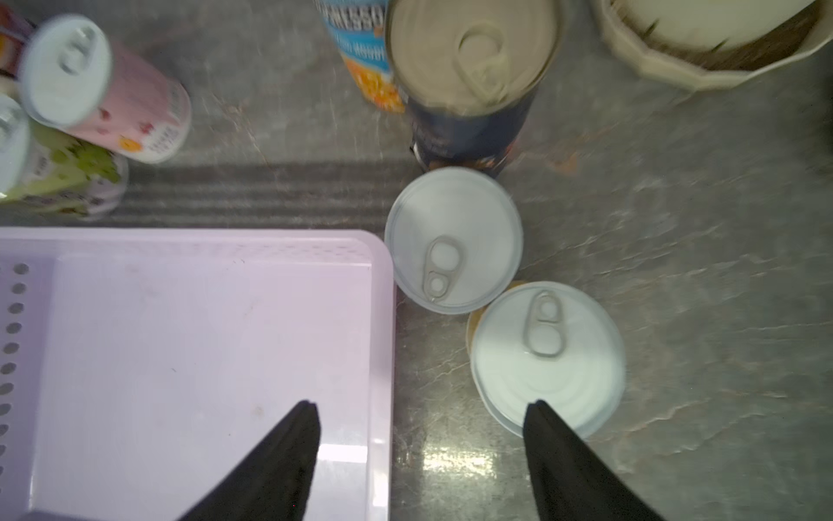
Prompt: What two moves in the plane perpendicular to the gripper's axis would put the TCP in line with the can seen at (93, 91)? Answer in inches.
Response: 8.6 inches left; 3.6 inches up

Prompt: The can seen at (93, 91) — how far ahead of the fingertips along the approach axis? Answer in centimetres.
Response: 15.4 centimetres

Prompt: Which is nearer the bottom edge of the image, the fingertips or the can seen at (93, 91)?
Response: the fingertips

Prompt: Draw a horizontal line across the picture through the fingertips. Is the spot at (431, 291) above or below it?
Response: above

